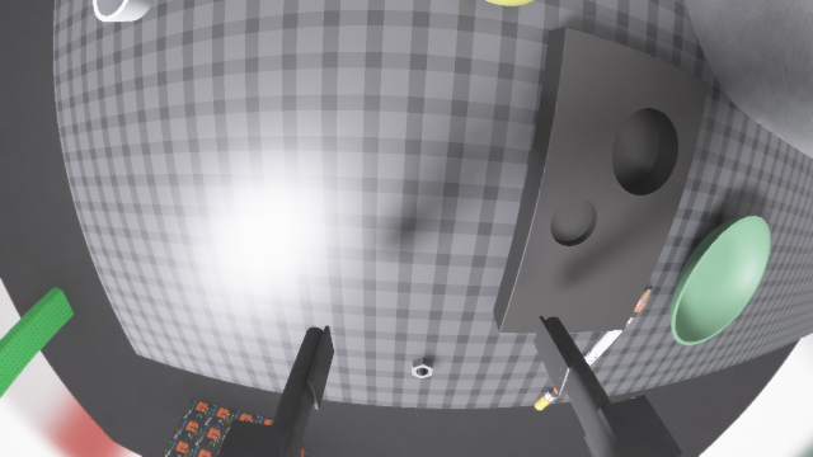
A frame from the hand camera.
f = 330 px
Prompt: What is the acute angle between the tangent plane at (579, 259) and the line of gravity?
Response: about 90°

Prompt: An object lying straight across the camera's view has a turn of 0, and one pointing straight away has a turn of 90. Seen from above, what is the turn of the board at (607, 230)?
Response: about 85°

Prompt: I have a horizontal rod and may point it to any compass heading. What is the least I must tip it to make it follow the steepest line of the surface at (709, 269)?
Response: about 0°

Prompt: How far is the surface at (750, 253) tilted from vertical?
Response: about 46°

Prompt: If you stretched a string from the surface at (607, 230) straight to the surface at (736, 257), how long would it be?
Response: about 15.4cm

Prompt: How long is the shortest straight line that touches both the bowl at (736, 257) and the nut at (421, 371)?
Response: about 16.2cm

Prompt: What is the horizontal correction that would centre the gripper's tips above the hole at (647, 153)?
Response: about 12.7cm

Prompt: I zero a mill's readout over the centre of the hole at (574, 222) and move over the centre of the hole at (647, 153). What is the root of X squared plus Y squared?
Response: about 5.0cm

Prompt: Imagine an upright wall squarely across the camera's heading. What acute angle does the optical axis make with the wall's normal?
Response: about 64°

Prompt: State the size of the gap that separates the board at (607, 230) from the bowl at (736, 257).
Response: about 2.8cm

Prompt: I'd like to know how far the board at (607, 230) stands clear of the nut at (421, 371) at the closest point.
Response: about 5.5cm

